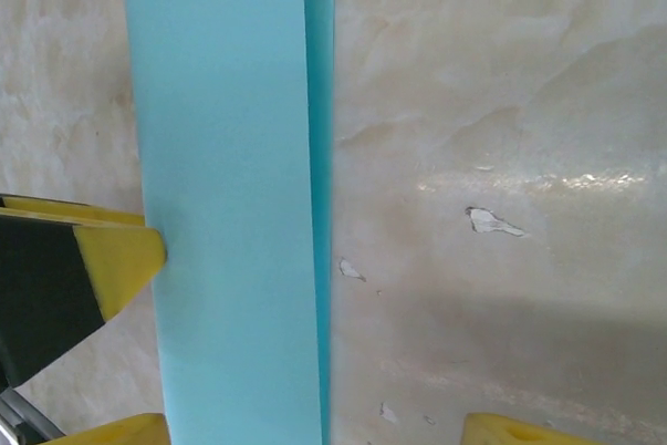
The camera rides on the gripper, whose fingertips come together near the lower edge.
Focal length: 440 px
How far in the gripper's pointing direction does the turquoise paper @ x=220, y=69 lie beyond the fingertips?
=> around 12.9 centimeters
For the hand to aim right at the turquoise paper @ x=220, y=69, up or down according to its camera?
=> up
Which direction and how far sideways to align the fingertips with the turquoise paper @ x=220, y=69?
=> left 3.8 centimeters
